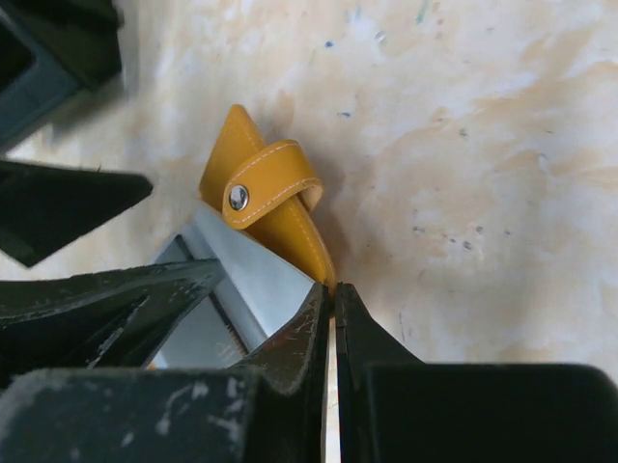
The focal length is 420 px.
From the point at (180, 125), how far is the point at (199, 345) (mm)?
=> 123 mm or so.
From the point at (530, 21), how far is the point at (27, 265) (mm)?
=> 262 mm or so.
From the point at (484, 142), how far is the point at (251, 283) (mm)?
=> 112 mm or so.
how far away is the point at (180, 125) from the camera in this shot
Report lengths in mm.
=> Its depth is about 246 mm.
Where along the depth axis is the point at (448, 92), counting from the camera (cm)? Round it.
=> Its depth is about 16 cm.
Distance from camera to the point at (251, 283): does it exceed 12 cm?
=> yep
